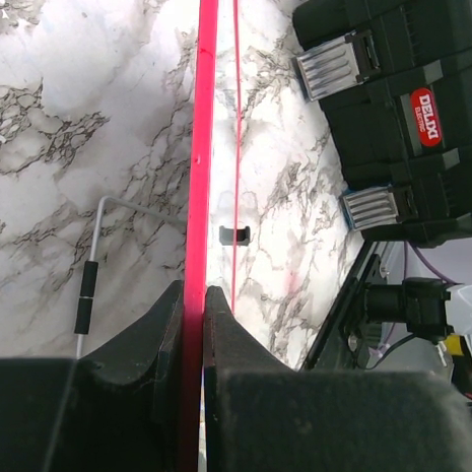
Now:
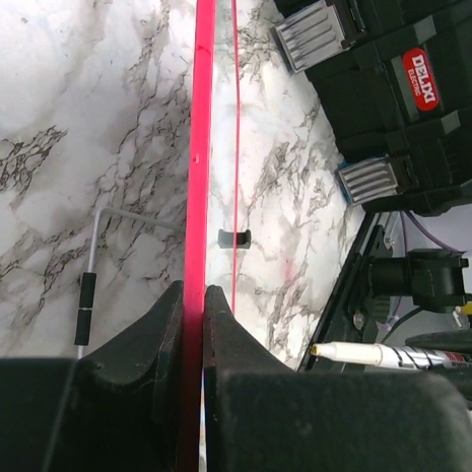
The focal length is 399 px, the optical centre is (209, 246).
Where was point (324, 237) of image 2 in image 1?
[326, 256]
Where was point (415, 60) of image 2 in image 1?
[422, 99]
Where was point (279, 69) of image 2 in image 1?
[296, 95]
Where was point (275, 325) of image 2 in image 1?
[277, 333]
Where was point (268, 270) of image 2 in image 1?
[274, 279]
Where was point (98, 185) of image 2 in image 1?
[132, 172]
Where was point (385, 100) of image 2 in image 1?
[392, 133]
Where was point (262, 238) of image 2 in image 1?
[271, 247]
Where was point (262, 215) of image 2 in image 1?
[272, 226]
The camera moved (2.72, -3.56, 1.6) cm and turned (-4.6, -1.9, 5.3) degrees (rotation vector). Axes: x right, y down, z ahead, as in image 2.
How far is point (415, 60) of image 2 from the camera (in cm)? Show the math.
Match in image 1: (422, 99)
Lens distortion: small
With the camera's turn undone = (422, 99) rotated by (4.6, 1.9, -5.3) degrees = (431, 37)
Shift in y = 37 - 60 = -23 px
Pixels from centre = 37 - 246 = -209 px
Depth = (focal length * move down - pixels from centre * move ahead) / shift = (399 * (-3.56) - (-209) * 1.6) / (-23) = (-1420.44 - (-334.4)) / (-23) = -1086.04 / (-23) = 47.2 cm
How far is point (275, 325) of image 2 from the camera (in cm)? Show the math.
Match in image 1: (277, 333)
Lens distortion: small
With the camera's turn undone = (277, 333) rotated by (4.6, 1.9, -5.3) degrees = (296, 293)
Shift in y = 293 - 325 = -32 px
Pixels from centre = 293 - 246 = 47 px
Depth = (focal length * move down - pixels from centre * move ahead) / shift = (399 * (-3.56) - 47 * 1.6) / (-32) = (-1420.44 - 75.2) / (-32) = -1495.64 / (-32) = 46.7 cm
